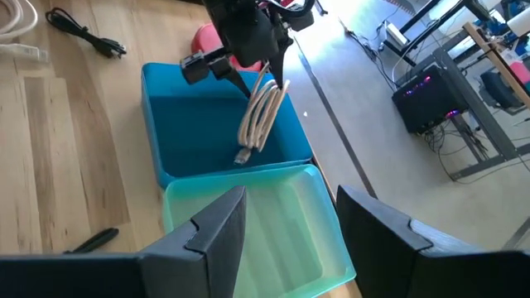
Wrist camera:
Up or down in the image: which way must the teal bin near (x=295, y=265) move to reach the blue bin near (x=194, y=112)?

up

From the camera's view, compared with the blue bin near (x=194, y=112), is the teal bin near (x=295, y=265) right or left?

right

